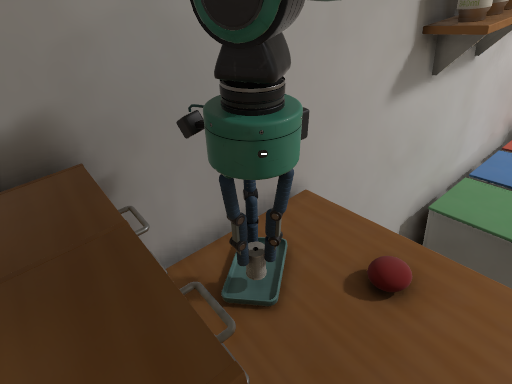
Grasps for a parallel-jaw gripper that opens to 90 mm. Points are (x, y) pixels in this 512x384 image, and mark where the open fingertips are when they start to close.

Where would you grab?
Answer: [[359, 274], [419, 287]]

